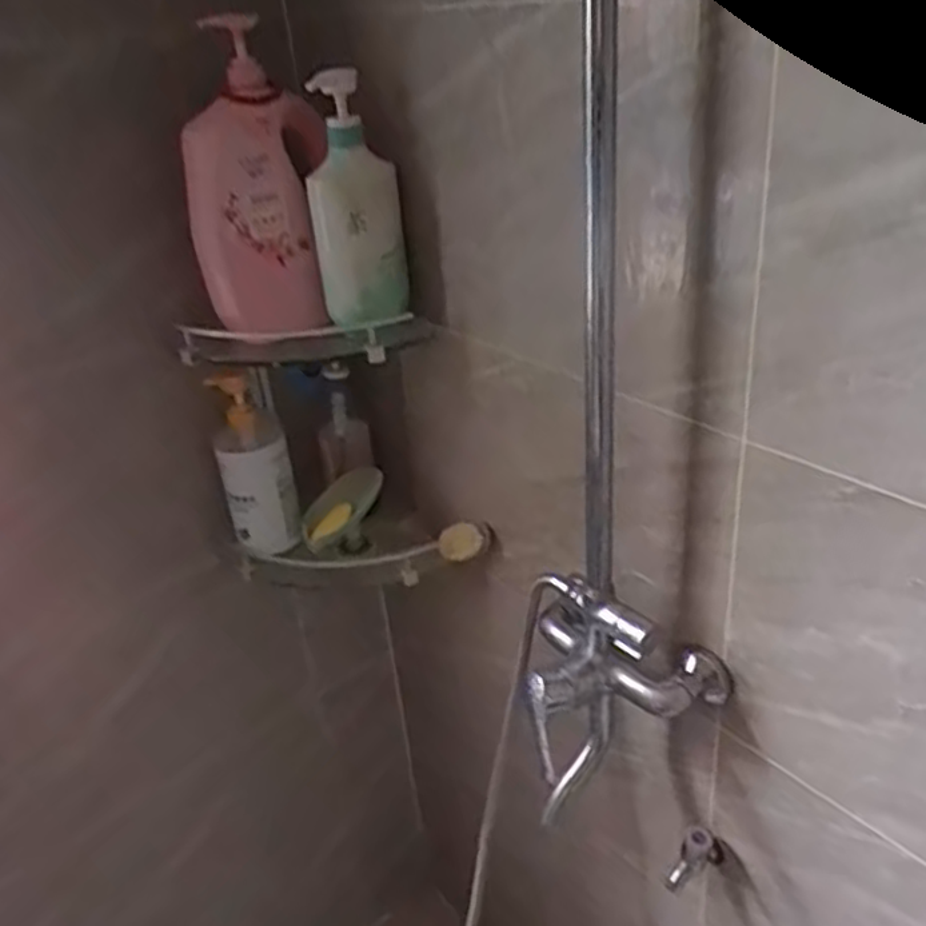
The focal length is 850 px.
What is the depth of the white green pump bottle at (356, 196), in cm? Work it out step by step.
Opposite edges: (335, 66), (369, 323)
True span ≈ 25.4 cm
Span in pixels = √((369 − 335)² + (323 − 66)²) = 259 px
Distance = focal length × true span ÷ span in pixels = 850 × 25.4 ÷ 259 = 83.4 cm
